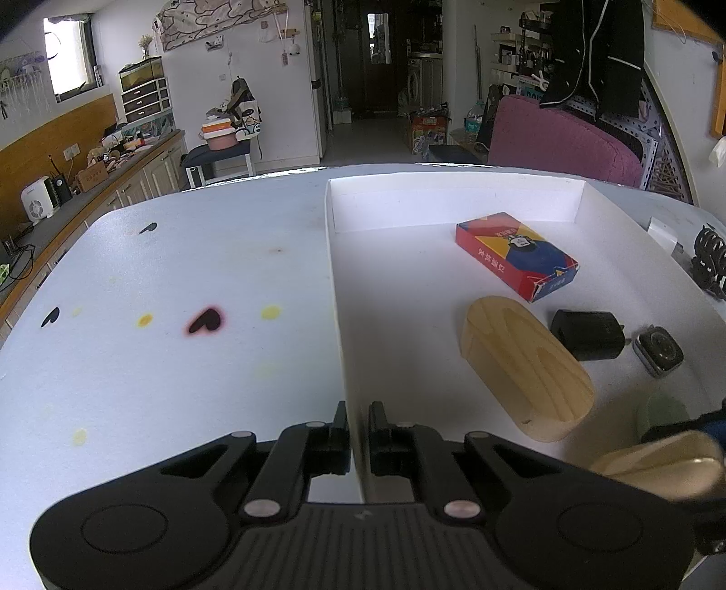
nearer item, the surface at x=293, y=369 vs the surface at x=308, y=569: surface at x=308, y=569
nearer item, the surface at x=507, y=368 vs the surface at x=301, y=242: surface at x=507, y=368
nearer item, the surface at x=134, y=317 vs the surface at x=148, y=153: surface at x=134, y=317
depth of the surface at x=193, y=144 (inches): 85.2
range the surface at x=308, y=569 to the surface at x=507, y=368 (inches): 5.5
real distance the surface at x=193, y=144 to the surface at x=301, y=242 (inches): 105.8
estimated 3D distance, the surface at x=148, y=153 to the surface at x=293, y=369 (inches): 90.9
